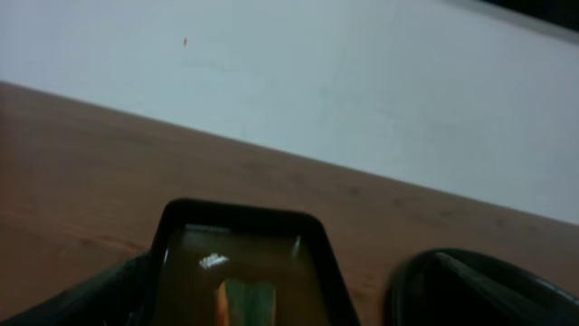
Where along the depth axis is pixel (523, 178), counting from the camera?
664 mm

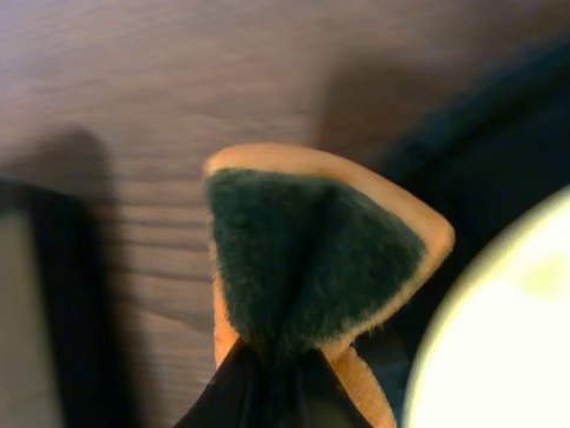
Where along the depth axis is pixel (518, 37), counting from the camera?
134 mm

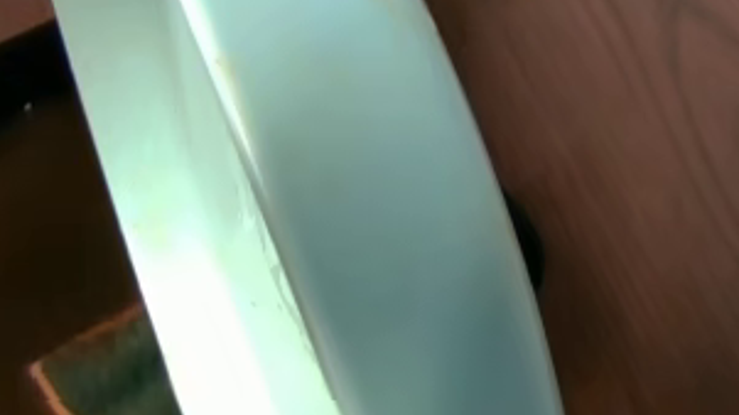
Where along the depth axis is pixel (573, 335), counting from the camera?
343 mm

